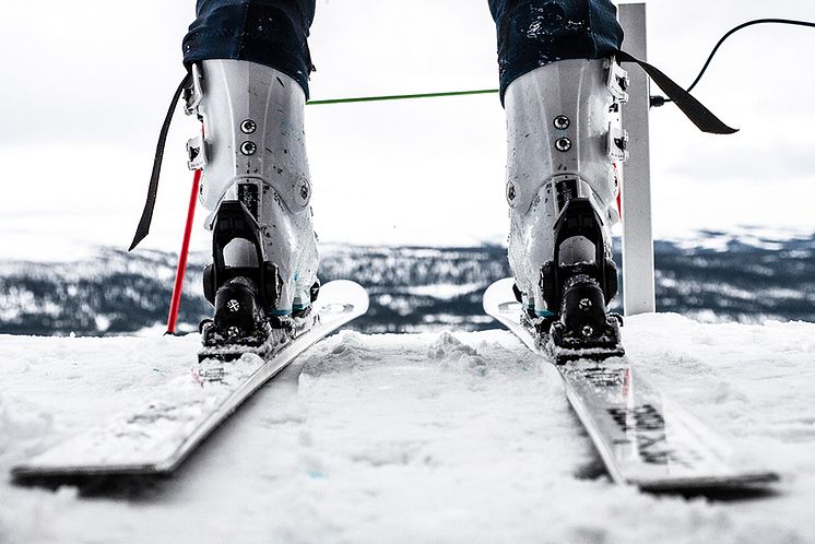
Query: Need depth of the ski boot near column 566, row 201 from the camera.
Result: 104.9 cm
Query: How distant is the ski boot near column 566, row 201 from the ski boot shell near column 257, row 172?
Result: 33.4 cm
Query: Is the distance from the camera to pixel column 632, row 32 greater than the distance to the plastic buckle near column 193, row 92?
Result: yes
Query: Compute the depth of the ski boot shell near column 257, row 172 in camera coordinates.
Result: 106.4 cm
Query: Give me the depth of pixel column 196, row 103.
Result: 109.8 cm
